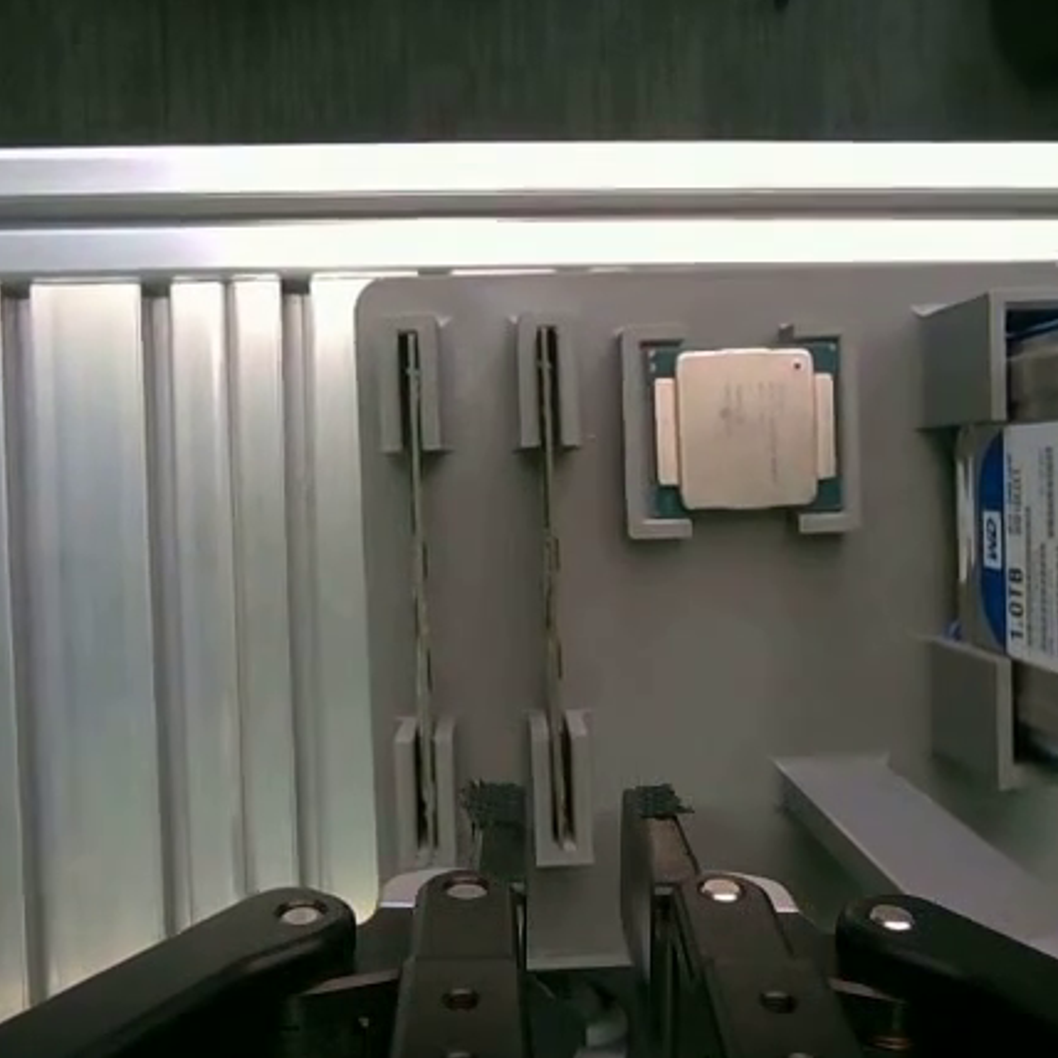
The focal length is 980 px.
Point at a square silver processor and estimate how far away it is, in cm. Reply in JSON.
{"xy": [747, 401], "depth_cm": 26.3}
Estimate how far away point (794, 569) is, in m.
0.278
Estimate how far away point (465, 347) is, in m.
0.273
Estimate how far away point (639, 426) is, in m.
0.266
